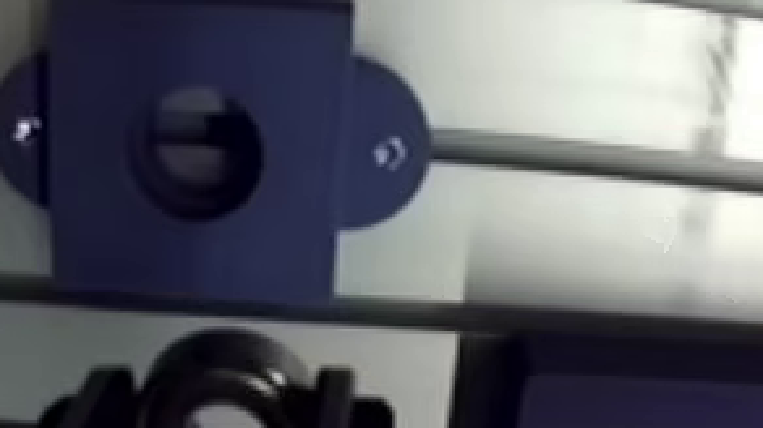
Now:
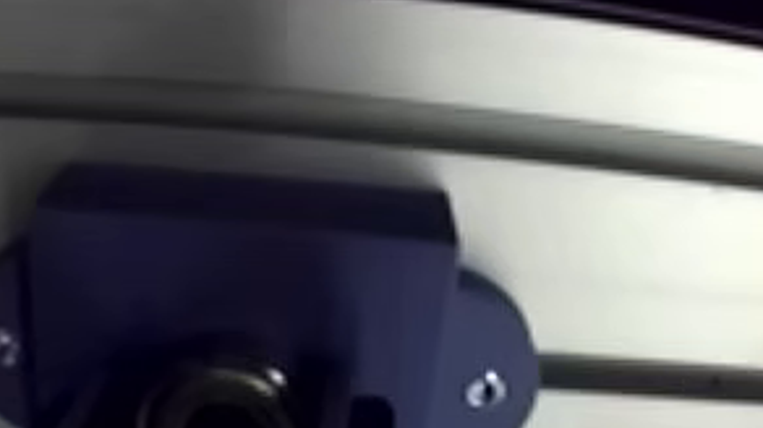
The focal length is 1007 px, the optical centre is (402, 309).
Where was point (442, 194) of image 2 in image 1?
[349, 1]
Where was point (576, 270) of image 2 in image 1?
[456, 59]
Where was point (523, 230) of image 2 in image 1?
[412, 28]
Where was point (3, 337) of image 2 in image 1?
[24, 126]
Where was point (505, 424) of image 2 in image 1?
[406, 183]
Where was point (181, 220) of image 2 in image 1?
[157, 4]
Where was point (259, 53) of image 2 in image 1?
out of view
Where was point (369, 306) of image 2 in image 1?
[291, 63]
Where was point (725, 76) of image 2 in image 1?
out of view
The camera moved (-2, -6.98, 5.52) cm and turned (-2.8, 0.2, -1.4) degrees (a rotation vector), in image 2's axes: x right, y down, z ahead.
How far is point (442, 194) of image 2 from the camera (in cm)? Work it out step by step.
Same point in image 1: (349, 1)
Lens distortion: too large to triangulate
Estimated depth ≈ 18.7 cm
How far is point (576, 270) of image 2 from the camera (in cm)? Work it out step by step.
Same point in image 1: (456, 59)
Lens distortion: small
Without the rotation = (456, 59) rotated by (2.8, -0.2, 1.4) degrees = (460, 8)
Parallax in y = 8 - 270 = -262 px
Pixels from centre = 8 - 309 = -301 px
Depth = (focal length × move down - pixels from centre × move ahead) / parallax = (1007 × (-6.98) - (-301) × 5.52) / (-262) = (-7028.86 - (-1661.52)) / (-262) = -5367.34 / (-262) = 20.5 cm
